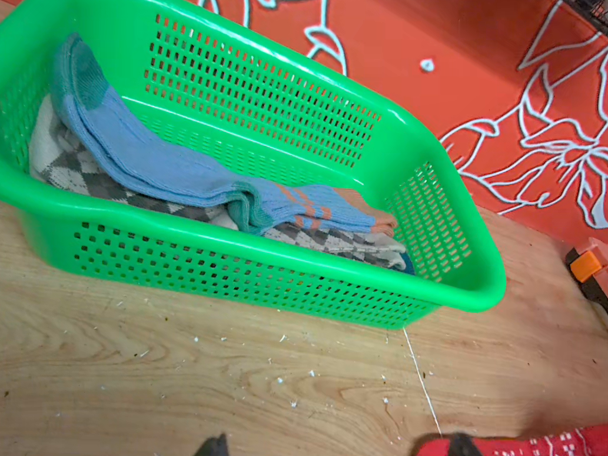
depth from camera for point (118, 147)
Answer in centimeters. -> 26.8 centimeters
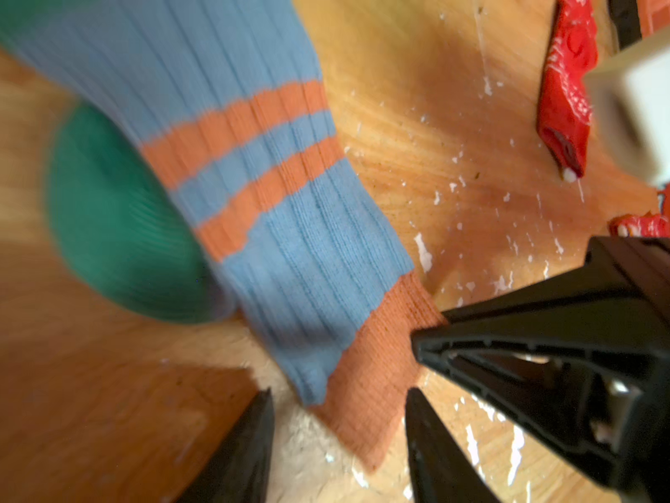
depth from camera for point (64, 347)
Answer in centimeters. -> 7.2 centimeters
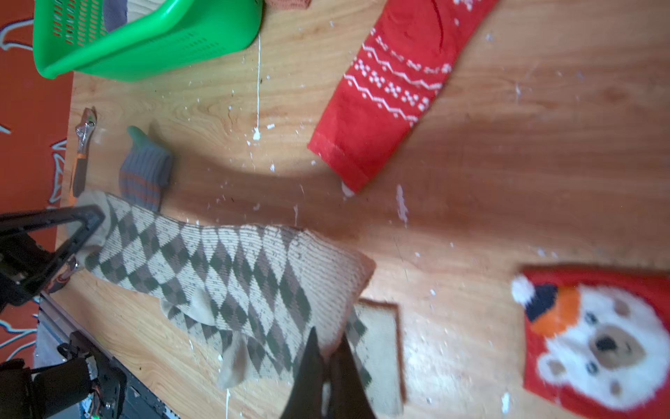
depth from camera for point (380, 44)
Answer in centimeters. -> 19.9 centimeters
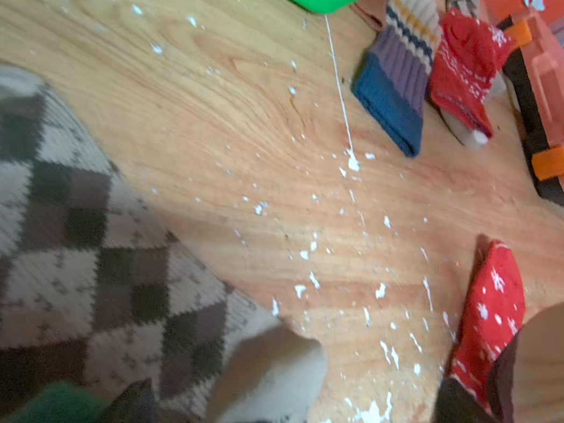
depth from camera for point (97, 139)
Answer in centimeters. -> 13.2 centimeters
